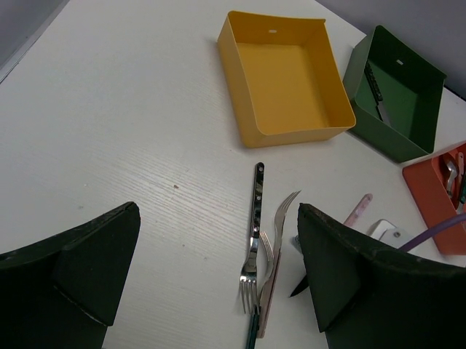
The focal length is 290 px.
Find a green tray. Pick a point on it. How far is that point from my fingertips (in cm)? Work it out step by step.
Where the fingertips would meet: pixel (217, 209), depth ≈ 14.9 cm
Green tray: pixel (410, 83), depth ≈ 60.7 cm
Ahead = object depth - fingertip depth = 60.7 - 14.9 = 45.8 cm
Right of the fingertips ≈ 39.8 cm
Down from the fingertips ≈ -21.9 cm
Straight-line distance = sqrt(ahead^2 + right^2 + down^2) = sqrt(45.8^2 + 39.8^2 + (-21.9)^2) = 64.5 cm
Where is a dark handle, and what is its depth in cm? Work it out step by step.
Pixel: (259, 166)
Edge pixels: (254, 237), (259, 162)
Size in pixels = sqrt((259 - 254)^2 + (237 - 162)^2) = 75 px
Actual size ≈ 11.4 cm
Depth = focal length * actual size / size in pixels = 290 * 11.4 / 75 = 44.1 cm
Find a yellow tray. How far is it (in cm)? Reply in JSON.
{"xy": [288, 94], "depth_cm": 49.9}
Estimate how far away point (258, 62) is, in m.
0.494
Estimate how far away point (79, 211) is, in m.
0.347
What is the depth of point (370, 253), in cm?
8.1
